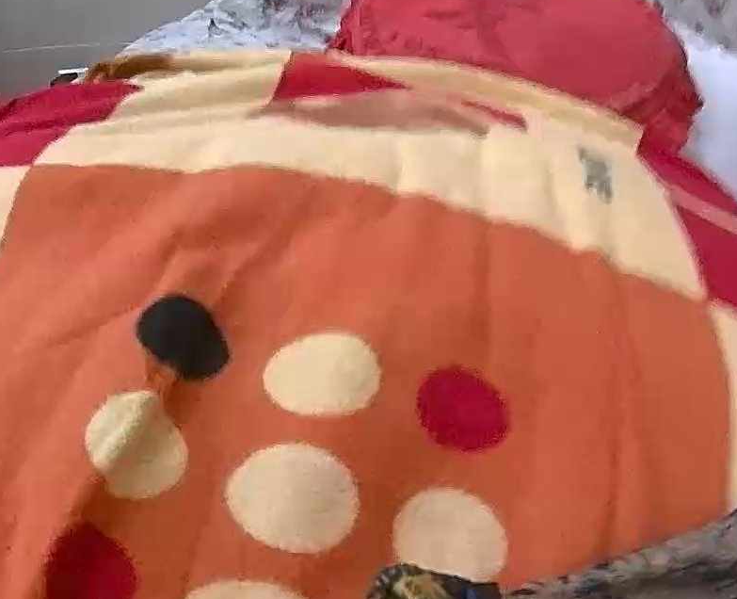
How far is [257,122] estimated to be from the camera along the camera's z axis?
0.266 metres

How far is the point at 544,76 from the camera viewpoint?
538mm

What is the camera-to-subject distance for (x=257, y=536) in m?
0.138

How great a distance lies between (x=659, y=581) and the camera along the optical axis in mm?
140

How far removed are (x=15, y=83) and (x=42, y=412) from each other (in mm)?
1335

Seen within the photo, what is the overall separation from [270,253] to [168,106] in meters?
0.150

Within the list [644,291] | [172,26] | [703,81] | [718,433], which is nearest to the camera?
[718,433]

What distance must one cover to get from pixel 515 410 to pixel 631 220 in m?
0.137

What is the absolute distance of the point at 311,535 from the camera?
14.1 cm

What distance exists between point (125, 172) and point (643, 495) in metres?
0.233

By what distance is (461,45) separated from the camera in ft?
1.847

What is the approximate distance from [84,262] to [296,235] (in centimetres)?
7.8

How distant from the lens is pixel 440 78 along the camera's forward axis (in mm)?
363

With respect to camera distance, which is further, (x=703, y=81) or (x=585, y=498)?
(x=703, y=81)

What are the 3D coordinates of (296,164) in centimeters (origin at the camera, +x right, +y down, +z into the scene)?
(-3.0, -5.6, 23.3)

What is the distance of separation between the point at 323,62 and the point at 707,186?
28.8cm

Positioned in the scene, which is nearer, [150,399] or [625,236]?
[150,399]

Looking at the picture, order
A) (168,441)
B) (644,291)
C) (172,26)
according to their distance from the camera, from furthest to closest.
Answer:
1. (172,26)
2. (644,291)
3. (168,441)

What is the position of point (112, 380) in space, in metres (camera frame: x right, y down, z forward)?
(-0.074, 0.020, 0.153)

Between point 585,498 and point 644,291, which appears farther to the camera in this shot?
point 644,291

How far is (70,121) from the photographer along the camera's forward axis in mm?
267

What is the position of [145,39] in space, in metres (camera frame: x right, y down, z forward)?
(-0.309, -0.376, 0.703)

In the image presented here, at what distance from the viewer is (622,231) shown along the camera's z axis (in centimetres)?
24.9
